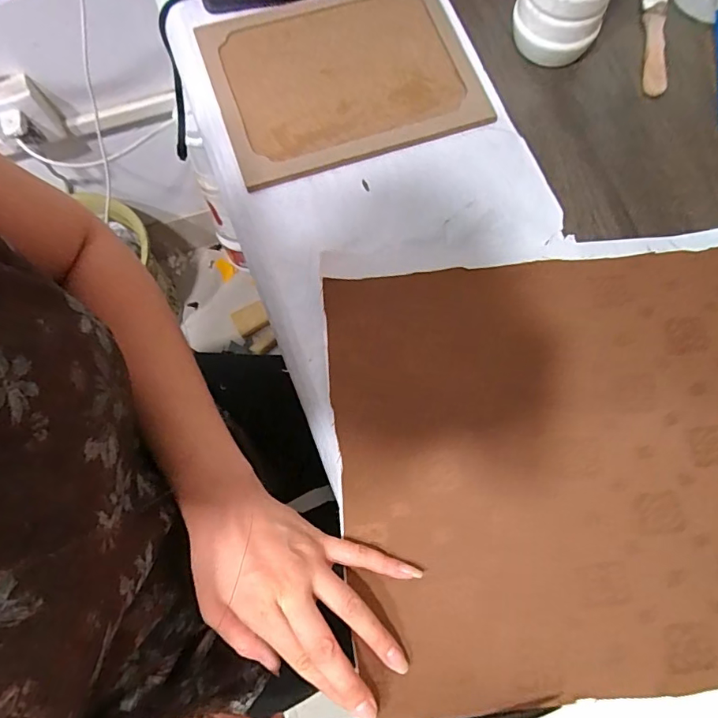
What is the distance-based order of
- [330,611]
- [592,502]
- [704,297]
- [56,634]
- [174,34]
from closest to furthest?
1. [56,634]
2. [330,611]
3. [592,502]
4. [704,297]
5. [174,34]

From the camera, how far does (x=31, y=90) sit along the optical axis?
2.664ft

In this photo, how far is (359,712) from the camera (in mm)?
271

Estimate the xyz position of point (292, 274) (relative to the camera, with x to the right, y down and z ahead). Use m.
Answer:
(-0.053, -0.068, 0.415)

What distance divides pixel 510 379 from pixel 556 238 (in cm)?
13.0

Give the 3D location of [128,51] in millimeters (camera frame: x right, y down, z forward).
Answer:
(-337, -451, 789)

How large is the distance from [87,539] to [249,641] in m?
0.14

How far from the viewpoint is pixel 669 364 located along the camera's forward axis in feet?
1.22

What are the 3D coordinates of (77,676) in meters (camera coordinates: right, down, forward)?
(-0.133, 0.153, 0.231)

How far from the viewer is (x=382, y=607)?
32.4 cm

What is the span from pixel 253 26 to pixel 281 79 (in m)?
0.06

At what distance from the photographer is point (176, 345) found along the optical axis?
0.39 meters

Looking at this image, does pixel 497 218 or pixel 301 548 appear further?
pixel 497 218

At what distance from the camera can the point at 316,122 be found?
0.46m

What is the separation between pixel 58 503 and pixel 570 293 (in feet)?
1.23

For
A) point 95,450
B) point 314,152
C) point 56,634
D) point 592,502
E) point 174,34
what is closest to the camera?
point 56,634

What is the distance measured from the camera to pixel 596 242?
40.5 centimetres

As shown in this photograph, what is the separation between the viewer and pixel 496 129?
445mm

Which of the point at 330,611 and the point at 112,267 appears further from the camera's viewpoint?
the point at 112,267

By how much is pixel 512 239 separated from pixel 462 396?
141 mm

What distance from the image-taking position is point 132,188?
1.04 metres

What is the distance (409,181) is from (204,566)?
0.35 meters

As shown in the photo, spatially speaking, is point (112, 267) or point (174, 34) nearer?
point (112, 267)
